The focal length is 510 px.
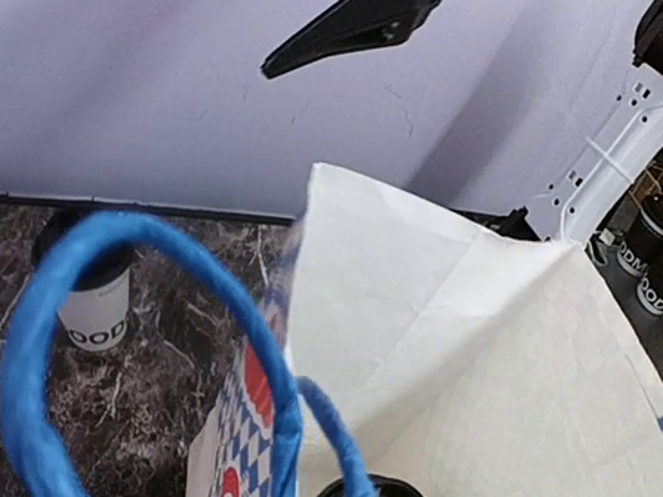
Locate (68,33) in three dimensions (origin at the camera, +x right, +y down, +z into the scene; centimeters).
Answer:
(-29.8, -25.8, 50.1)

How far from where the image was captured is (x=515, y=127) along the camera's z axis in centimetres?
64.9

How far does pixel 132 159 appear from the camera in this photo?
2.059ft

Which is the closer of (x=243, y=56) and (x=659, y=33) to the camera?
(x=659, y=33)

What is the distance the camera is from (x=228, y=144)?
63.2cm

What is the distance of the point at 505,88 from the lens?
1.995 feet

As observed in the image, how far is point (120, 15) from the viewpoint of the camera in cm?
50.0

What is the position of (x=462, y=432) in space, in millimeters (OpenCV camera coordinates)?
(73, 99, 259)

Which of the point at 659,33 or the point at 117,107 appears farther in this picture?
the point at 117,107

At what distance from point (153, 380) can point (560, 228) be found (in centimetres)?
40.0

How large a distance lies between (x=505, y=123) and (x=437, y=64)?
5.24 inches

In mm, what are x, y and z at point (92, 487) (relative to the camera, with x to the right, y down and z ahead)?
(-191, 192, 346)

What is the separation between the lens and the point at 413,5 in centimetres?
19.5

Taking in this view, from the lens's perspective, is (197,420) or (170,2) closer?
(197,420)

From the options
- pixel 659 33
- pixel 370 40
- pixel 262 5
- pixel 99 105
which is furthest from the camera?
pixel 99 105

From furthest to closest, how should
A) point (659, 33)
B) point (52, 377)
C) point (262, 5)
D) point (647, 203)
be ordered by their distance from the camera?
point (647, 203) > point (262, 5) > point (52, 377) > point (659, 33)

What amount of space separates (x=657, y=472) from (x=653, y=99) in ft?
1.089

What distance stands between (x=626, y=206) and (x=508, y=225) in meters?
0.378

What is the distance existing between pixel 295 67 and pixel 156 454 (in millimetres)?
327

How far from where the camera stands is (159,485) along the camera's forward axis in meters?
0.362

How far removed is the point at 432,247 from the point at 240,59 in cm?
42.6

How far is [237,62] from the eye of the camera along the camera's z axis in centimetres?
56.0

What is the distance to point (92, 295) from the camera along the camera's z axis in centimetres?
37.6
